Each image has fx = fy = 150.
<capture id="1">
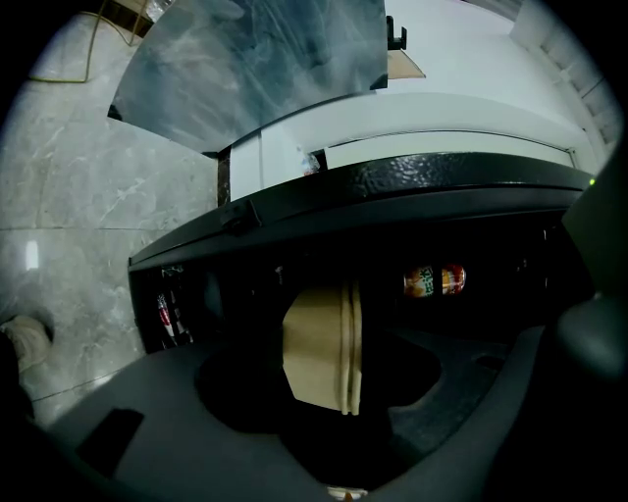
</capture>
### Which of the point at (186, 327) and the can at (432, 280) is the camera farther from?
the point at (186, 327)

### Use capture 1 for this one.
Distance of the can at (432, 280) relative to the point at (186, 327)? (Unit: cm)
~63.2 cm

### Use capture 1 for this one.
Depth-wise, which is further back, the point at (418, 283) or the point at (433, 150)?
the point at (433, 150)

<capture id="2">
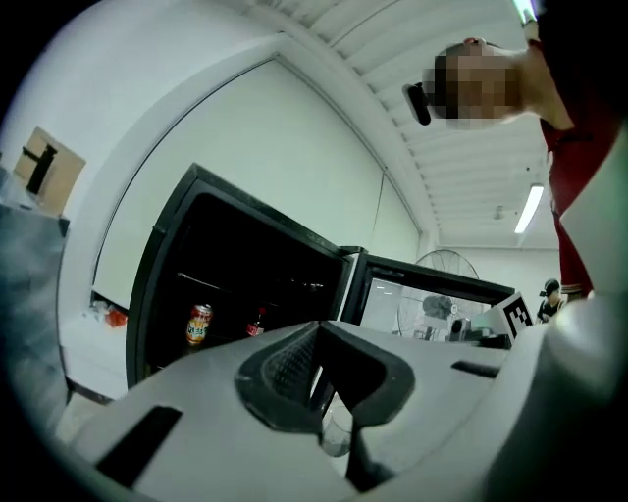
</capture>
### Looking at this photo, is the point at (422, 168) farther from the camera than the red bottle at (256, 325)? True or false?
true

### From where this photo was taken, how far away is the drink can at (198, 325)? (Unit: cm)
~32.2 cm

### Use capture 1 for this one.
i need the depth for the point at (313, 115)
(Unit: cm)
~47.1 cm

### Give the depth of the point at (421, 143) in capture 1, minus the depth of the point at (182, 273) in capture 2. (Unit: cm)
28.3 cm

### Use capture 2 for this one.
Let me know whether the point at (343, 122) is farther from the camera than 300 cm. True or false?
false

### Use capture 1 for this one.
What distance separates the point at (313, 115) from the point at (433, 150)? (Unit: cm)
~56.4 cm

